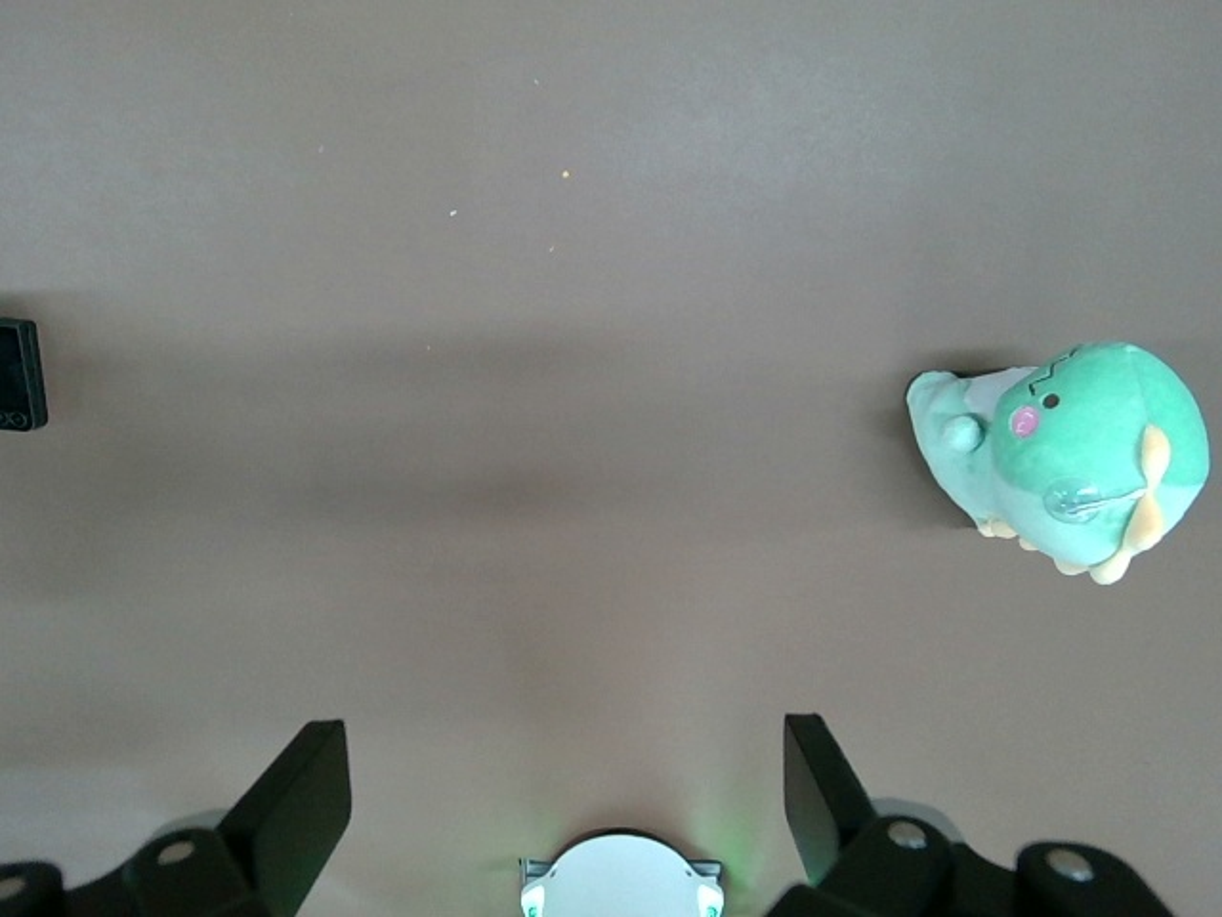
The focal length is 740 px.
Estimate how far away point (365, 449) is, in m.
0.567
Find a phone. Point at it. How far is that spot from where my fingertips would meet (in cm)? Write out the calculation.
Where the fingertips would meet: pixel (567, 730), depth ≈ 16.4 cm
Phone: pixel (16, 375), depth ≈ 53.9 cm
Ahead = object depth - fingertip depth = 53.9 - 16.4 = 37.5 cm
Right of the fingertips ≈ -43.1 cm
Down from the fingertips ≈ -12.3 cm
Distance = sqrt(ahead^2 + right^2 + down^2) = sqrt(37.5^2 + (-43.1)^2 + (-12.3)^2) = 58.4 cm
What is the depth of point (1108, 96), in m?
0.483
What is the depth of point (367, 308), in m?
0.535
